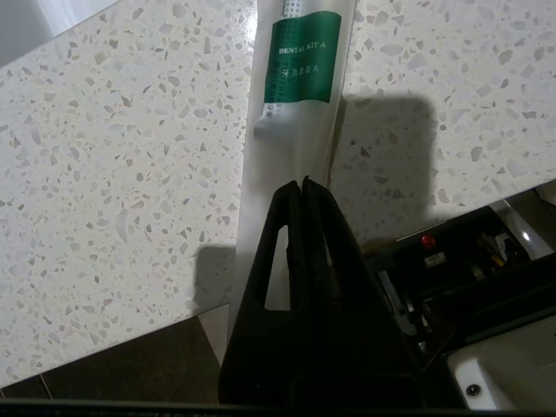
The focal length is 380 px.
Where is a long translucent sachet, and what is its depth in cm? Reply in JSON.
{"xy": [299, 116], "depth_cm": 13.0}
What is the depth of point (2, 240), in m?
0.17
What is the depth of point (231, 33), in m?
0.14
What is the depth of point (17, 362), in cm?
17.4
